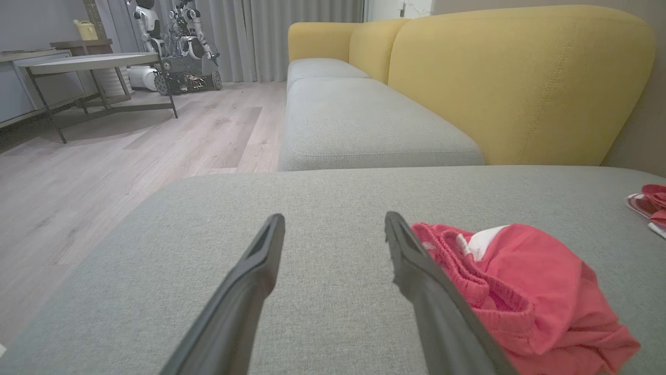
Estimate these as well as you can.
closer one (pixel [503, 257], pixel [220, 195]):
pixel [503, 257]
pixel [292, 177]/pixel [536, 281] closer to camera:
pixel [536, 281]
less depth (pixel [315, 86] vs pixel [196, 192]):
pixel [196, 192]
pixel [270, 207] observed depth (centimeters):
36.5
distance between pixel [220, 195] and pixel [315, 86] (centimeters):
95.7
